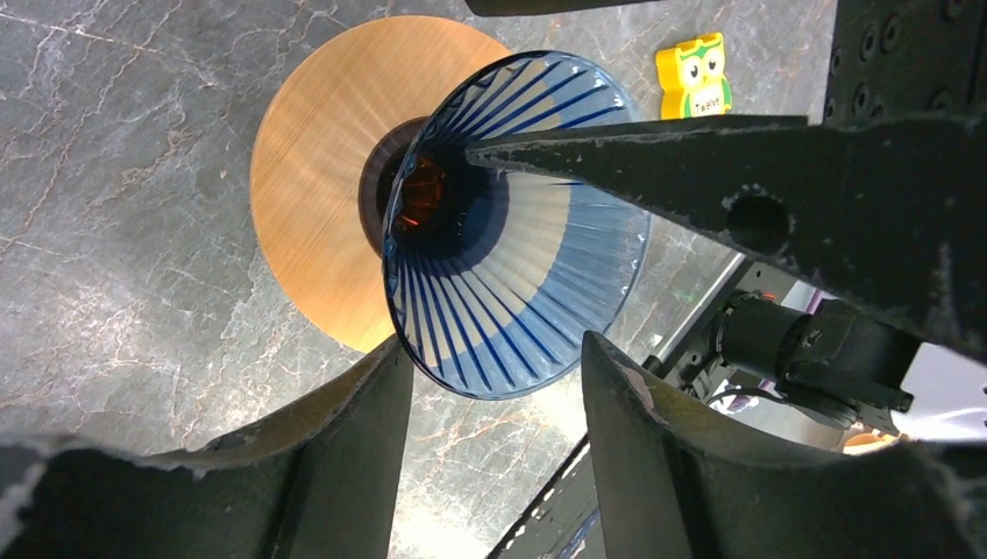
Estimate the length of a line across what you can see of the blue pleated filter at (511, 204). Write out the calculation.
Real size ≈ 9.3 cm
Opposite edges: (494, 64), (534, 389)
Size in the image = √((534 - 494)² + (389 - 64)²) = 327 px
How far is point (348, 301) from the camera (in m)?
0.171
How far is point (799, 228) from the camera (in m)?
0.062
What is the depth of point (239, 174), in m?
0.229
